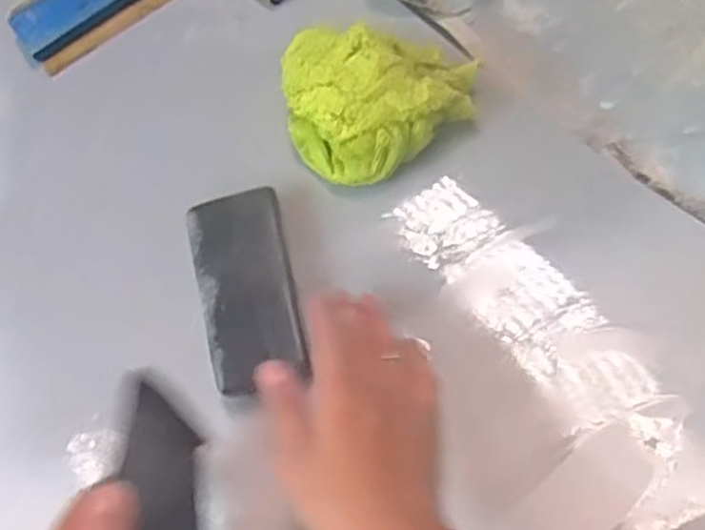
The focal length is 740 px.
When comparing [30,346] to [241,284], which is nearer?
[241,284]

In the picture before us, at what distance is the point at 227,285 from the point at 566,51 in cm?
31.2

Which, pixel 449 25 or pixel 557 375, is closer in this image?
pixel 557 375

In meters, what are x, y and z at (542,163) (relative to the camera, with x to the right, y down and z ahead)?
(0.131, -0.070, 0.508)

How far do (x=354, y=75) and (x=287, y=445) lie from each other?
0.251 metres

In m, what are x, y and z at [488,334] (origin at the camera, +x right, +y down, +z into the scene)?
(0.087, 0.044, 0.474)

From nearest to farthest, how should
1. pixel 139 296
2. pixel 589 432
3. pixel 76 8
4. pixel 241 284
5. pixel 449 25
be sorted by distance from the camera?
pixel 589 432 < pixel 241 284 < pixel 449 25 < pixel 76 8 < pixel 139 296

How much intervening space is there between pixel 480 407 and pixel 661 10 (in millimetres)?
325

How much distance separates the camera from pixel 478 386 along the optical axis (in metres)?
0.465

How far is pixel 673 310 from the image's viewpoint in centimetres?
44.9

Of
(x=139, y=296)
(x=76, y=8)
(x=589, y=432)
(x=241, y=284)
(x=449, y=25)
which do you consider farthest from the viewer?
(x=139, y=296)

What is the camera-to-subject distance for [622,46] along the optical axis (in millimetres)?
549

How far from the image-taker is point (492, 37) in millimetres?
575

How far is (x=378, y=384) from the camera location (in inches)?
16.23

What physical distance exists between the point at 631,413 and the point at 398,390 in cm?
14.4

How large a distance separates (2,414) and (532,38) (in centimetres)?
80.6

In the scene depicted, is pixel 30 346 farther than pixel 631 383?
Yes

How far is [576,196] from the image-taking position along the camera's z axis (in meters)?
0.490

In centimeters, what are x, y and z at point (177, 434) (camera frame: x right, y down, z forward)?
(-10.5, 10.2, 44.4)

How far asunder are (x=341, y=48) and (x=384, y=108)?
0.053 metres

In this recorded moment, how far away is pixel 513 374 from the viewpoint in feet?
1.521

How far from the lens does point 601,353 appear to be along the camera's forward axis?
0.456 m

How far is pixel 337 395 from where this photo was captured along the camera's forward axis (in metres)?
0.389
